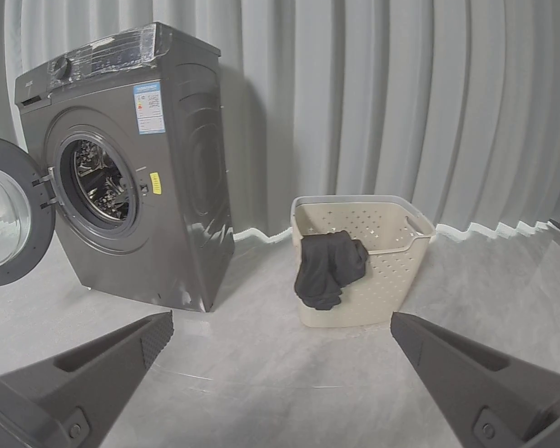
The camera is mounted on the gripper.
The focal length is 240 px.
- Compared with the basket at (x=385, y=280), is the surface at (x=220, y=243) farther from the camera? (Y/N)
= Y
- Depth-wise, which is further back, the surface at (x=163, y=172) or the surface at (x=237, y=60)?
= surface at (x=237, y=60)
- Is the surface at (x=266, y=349) nearer to the point the photo was taken from than the surface at (x=115, y=63)? (Y/N)
= N
- If I'm looking through this camera, how far away is the surface at (x=337, y=259) in cm? Number only.
= 51.9
- distance from camera to the surface at (x=384, y=154) in cm? Number only.
= 98.0
